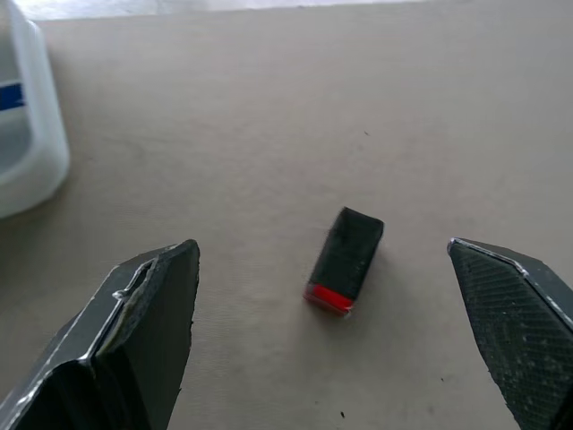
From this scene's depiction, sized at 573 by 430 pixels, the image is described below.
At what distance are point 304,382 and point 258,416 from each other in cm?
1.8

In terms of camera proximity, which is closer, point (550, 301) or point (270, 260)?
point (550, 301)

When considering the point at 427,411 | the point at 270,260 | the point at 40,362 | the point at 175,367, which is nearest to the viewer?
the point at 40,362

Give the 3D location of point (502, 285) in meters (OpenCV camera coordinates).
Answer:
(0.048, 0.015, 0.076)

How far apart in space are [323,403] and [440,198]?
8.9cm

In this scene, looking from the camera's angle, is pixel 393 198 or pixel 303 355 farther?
pixel 393 198

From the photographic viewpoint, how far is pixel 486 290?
0.082 meters

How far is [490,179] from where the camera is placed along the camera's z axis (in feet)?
0.479

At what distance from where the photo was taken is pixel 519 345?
7.0 centimetres

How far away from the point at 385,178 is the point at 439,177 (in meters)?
0.022

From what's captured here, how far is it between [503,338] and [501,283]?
0.012 m

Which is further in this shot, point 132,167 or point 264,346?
point 132,167

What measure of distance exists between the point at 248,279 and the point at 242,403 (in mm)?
39

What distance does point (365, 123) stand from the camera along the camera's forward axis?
158 mm

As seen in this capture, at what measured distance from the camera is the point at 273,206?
0.137 metres

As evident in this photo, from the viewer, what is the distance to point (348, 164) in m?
0.148

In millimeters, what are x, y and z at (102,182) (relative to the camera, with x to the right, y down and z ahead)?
(-69, -13, 135)

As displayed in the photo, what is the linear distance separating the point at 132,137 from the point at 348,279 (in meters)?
0.103

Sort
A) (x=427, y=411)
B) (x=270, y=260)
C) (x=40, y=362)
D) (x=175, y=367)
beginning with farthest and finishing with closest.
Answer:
1. (x=270, y=260)
2. (x=427, y=411)
3. (x=175, y=367)
4. (x=40, y=362)

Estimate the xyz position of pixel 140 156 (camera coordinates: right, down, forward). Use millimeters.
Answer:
(-57, -24, 141)

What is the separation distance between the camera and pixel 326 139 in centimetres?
15.3

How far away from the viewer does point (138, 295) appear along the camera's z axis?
0.218 ft

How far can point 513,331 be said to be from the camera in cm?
7.2
